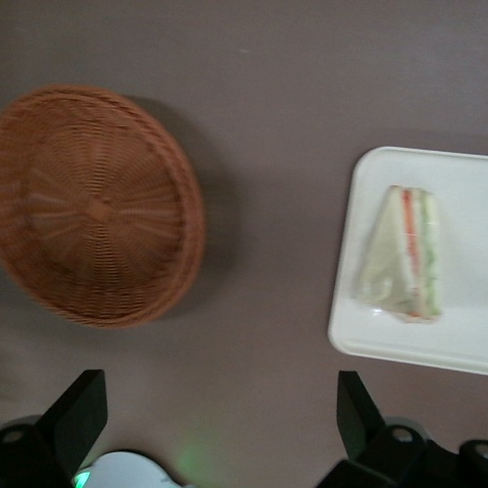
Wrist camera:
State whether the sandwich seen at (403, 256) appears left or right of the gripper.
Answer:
Right
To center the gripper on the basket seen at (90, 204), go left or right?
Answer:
Left
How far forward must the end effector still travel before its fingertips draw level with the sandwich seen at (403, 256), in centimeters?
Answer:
~30.8 centimeters
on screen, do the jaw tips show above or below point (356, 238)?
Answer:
Below
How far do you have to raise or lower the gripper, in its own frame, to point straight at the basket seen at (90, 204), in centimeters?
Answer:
Up by 5.3 centimeters
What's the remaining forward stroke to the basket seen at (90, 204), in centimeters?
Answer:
~35.8 centimeters
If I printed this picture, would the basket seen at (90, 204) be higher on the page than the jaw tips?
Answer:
Yes
